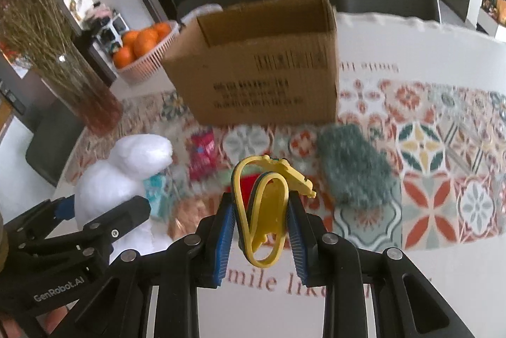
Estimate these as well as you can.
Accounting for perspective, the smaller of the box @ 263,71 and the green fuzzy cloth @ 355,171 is the green fuzzy cloth.
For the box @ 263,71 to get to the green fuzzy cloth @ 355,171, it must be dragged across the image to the right.
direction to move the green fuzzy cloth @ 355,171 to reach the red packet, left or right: left
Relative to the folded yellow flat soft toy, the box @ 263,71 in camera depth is farther.
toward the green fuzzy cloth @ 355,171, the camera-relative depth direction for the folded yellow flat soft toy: farther
